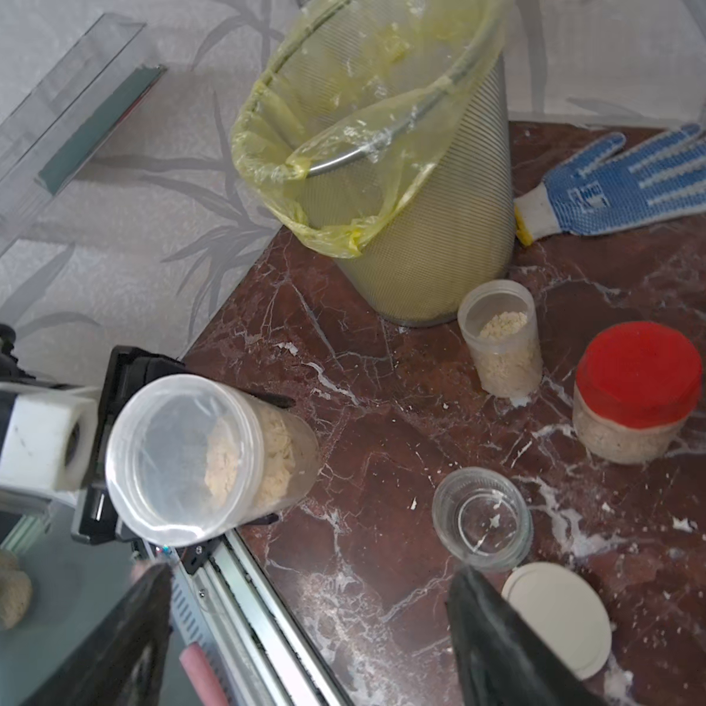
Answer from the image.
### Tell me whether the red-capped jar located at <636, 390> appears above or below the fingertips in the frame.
Above.

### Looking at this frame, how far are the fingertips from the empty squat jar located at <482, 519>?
14.7 inches.

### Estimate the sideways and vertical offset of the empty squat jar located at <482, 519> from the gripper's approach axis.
7.0 inches to the right, 9.2 inches down.

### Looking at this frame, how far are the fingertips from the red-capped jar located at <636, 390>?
11.5 inches.

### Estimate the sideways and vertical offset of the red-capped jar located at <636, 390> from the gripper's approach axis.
9.0 inches to the right, 2.2 inches down.

